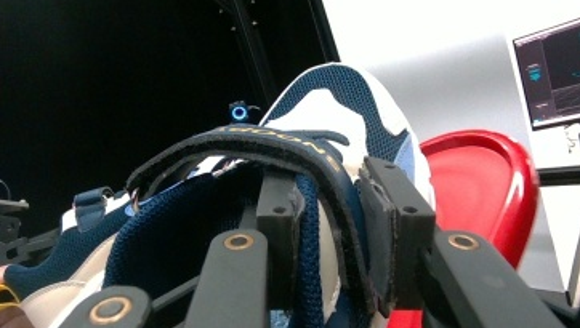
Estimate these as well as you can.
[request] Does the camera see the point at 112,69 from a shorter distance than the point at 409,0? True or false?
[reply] true
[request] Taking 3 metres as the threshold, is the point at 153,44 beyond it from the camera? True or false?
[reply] false
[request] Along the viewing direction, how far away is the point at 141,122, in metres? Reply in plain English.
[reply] By my estimate, the point at 141,122 is 1.19 metres from the camera.
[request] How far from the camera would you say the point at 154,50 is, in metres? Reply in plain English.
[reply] Relative to the camera, the point at 154,50 sits at a depth of 1.24 metres.
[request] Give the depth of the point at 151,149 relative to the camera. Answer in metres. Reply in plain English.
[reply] The distance from the camera to the point at 151,149 is 1.21 metres.
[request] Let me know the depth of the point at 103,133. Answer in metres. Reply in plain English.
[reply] Measured from the camera, the point at 103,133 is 1.11 metres away.
